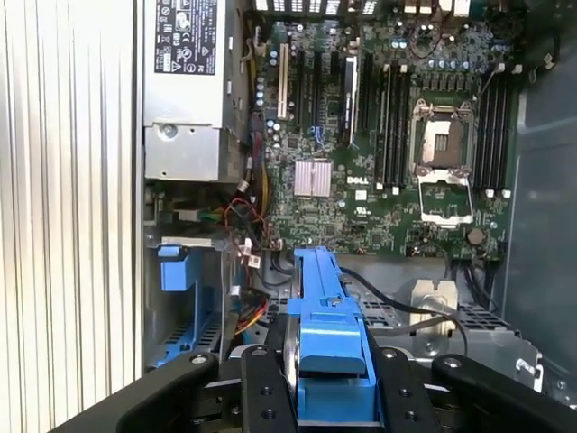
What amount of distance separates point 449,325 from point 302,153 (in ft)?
0.842

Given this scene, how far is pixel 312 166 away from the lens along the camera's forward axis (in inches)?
17.37

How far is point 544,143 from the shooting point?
400mm

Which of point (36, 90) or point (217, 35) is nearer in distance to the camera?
point (217, 35)

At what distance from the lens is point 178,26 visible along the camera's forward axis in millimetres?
291

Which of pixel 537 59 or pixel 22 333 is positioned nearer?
pixel 537 59

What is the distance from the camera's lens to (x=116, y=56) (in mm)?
456

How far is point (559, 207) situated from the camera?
0.370 m

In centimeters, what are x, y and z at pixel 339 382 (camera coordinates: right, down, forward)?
(1.4, 4.2, 9.4)

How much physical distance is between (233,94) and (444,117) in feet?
0.867

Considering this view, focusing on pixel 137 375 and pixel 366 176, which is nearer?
pixel 137 375

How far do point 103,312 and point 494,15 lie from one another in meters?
0.629

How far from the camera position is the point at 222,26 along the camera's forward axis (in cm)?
29.1

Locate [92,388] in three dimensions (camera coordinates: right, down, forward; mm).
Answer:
(-275, 235, 498)

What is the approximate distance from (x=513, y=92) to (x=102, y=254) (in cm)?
57.1

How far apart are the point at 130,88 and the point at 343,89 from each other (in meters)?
0.212

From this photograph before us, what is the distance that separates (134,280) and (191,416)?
0.241 metres

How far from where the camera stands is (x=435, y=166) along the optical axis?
17.48 inches

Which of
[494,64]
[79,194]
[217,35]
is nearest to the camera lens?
[217,35]

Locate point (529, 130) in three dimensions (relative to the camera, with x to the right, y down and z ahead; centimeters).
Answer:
(29.3, -11.0, 42.8)

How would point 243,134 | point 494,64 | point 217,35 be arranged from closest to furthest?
point 217,35
point 243,134
point 494,64

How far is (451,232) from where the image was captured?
0.456 metres

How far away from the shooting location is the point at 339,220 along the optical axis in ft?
1.484
